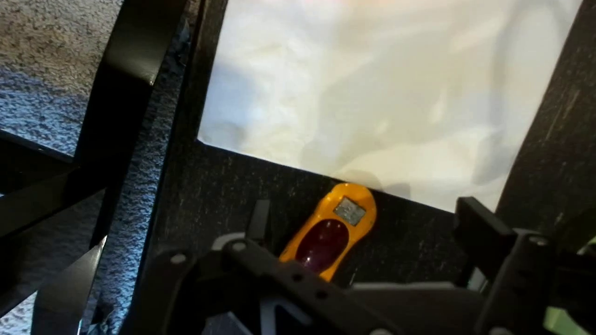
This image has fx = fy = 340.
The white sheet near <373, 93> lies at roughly 17.5cm from the camera.
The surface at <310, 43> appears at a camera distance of 16.8cm.
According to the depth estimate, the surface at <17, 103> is 56.9cm from the camera.
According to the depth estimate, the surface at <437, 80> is 17.4cm from the camera.
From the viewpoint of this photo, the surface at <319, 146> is 18.0cm away.
